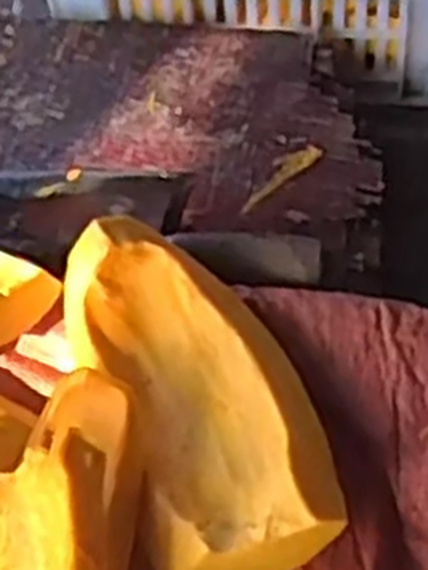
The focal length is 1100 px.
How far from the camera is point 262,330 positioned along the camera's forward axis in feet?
1.768

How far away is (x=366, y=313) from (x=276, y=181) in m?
0.153

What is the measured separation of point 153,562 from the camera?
0.470 m

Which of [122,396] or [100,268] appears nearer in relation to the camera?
[122,396]

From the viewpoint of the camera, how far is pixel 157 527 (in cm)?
47.1

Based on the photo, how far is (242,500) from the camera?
47.1 cm

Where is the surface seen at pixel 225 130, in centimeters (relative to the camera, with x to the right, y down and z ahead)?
(0.8, -10.1, 71.9)

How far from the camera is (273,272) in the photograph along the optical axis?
590 millimetres

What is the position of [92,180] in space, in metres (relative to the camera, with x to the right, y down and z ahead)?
(-0.075, -0.065, 0.680)

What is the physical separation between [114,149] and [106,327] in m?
0.179

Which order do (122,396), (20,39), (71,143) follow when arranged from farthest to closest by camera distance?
(20,39) → (71,143) → (122,396)

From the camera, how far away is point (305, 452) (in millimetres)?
477

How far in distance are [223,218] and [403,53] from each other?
0.264 m

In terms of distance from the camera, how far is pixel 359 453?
52.6 cm

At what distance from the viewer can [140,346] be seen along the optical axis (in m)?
0.558

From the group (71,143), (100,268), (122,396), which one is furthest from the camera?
(71,143)

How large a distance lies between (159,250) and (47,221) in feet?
0.383

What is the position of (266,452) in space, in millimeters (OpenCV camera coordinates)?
(23, 73, 481)

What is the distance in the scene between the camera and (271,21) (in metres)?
0.831

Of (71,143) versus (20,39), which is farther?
(20,39)

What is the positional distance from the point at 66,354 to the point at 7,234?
111 millimetres

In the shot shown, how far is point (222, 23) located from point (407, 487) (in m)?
0.440
